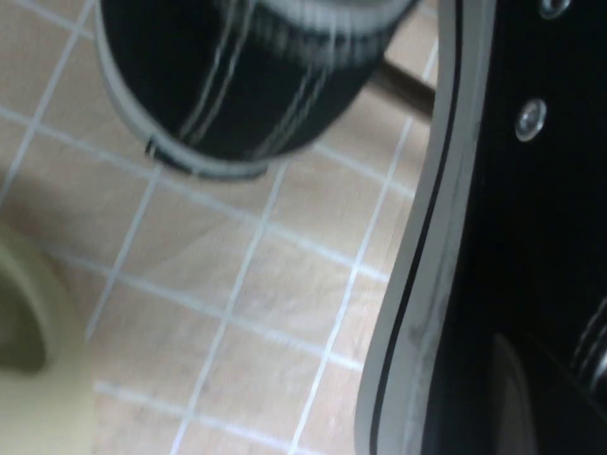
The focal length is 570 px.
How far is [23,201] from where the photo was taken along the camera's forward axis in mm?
221

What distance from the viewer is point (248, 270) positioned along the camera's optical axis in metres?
0.245

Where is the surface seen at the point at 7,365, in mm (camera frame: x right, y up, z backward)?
(-98, -46, -189)

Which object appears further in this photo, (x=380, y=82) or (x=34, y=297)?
(x=380, y=82)

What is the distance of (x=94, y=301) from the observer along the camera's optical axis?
0.226 m

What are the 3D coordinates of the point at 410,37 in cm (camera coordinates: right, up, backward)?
(5.0, 8.9, -27.2)

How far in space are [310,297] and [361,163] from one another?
0.066 m

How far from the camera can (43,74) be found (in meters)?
0.227

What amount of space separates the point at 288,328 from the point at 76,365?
0.284 feet

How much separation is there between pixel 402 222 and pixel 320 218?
1.57 inches

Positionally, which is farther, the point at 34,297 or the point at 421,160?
the point at 421,160

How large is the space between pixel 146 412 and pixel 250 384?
0.043m

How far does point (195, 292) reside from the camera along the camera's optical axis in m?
0.238

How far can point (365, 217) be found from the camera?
0.262 m

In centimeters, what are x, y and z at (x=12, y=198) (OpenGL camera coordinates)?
(-11.2, 1.1, -22.0)

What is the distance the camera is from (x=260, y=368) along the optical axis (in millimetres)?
243

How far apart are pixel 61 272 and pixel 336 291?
115 mm

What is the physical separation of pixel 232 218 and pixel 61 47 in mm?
96

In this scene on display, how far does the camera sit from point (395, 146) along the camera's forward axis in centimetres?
26.8

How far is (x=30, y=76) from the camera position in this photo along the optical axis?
0.225 meters
